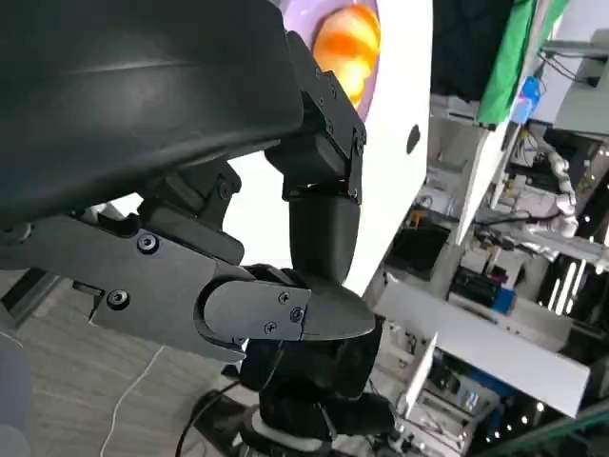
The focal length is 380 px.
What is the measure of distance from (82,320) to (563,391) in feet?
10.004

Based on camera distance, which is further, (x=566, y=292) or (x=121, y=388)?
(x=566, y=292)

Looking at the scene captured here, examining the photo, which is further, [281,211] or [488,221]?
[488,221]

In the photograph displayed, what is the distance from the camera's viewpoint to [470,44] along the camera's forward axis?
89.4cm

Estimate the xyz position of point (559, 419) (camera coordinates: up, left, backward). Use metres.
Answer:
(-1.942, -2.547, -3.779)

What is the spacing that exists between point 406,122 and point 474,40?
15.65 inches

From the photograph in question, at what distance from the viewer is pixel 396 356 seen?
302.1 centimetres

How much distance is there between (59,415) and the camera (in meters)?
1.069

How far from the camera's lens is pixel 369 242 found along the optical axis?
0.725 metres

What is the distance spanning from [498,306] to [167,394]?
13.934 ft

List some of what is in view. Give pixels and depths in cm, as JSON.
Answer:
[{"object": "plated bread", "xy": [348, 43], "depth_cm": 33.4}]

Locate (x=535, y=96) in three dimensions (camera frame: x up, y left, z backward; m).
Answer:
(0.469, -0.790, -1.298)

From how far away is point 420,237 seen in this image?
107.33 inches

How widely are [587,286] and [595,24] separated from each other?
347.4 cm

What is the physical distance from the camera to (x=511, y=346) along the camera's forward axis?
284.5cm

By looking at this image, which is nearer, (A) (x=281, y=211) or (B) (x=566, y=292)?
(A) (x=281, y=211)

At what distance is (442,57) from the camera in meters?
0.959

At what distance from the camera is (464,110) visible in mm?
1042
